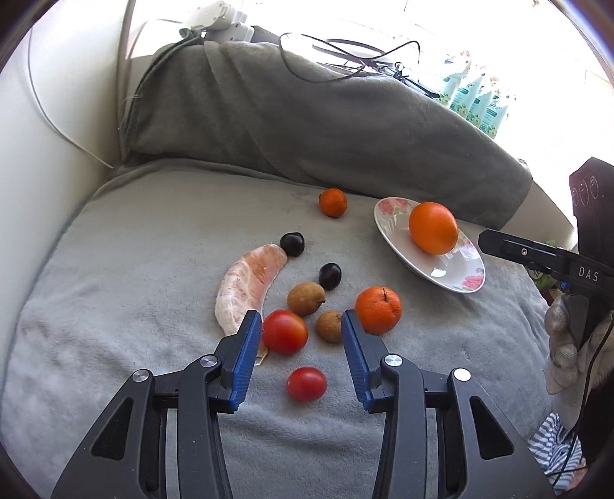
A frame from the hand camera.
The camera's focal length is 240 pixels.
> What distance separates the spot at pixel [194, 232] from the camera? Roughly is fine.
228 millimeters.
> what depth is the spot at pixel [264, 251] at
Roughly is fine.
207 millimeters.
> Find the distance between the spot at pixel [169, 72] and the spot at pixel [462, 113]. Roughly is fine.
629 millimeters.
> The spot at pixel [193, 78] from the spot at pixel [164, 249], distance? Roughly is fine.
232 millimeters.
